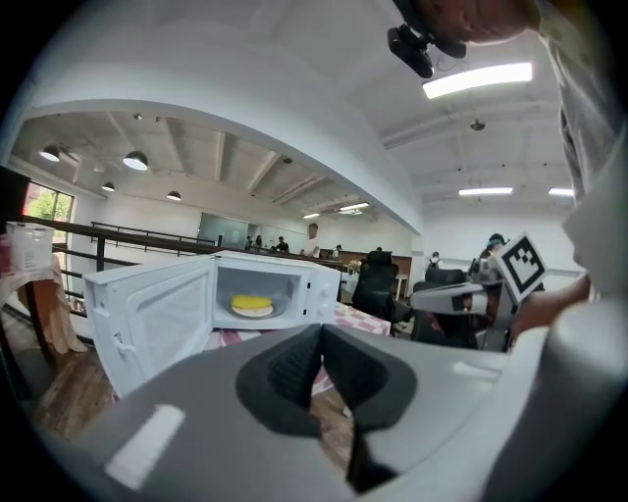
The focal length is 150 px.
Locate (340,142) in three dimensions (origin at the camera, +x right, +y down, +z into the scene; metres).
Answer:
(0.348, -1.535, 1.819)

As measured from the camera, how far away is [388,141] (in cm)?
239.3

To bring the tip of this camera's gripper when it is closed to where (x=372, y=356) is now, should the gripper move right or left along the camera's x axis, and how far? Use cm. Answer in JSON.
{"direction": "right", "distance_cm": 1.9}

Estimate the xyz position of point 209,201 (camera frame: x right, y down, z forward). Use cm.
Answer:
(-370.3, -169.8, 434.5)

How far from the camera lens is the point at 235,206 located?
4.94 m

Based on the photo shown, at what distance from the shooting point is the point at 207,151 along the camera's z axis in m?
3.03

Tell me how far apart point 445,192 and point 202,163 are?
7292 mm

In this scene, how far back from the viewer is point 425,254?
12.476 feet

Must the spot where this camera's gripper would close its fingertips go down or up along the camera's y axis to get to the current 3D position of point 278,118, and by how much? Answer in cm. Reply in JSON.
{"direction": "up", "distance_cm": 147.6}

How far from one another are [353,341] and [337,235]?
5773mm

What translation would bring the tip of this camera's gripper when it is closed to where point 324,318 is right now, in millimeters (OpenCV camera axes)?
(22, 202, 416)

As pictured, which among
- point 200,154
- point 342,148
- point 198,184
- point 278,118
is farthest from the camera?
point 198,184

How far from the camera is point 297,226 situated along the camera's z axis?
233.24 inches

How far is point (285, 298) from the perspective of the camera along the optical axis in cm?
67.0

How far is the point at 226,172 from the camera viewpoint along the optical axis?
13.427ft

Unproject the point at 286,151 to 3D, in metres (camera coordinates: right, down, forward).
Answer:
(-0.339, -1.105, 1.454)

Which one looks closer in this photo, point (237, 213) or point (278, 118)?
point (278, 118)

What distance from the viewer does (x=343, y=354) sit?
7.8 centimetres

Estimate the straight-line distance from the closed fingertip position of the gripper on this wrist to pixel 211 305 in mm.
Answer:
437

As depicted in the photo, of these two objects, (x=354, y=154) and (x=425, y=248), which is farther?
(x=425, y=248)

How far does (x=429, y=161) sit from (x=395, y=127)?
118.8 centimetres

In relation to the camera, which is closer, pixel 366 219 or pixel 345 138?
pixel 345 138

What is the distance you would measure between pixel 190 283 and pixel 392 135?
11.357 ft

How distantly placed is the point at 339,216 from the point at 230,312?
578.3cm

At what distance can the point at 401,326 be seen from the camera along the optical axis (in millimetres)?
1650

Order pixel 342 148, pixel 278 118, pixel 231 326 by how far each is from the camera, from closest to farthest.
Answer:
1. pixel 231 326
2. pixel 278 118
3. pixel 342 148

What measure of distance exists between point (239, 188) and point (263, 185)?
0.94 metres
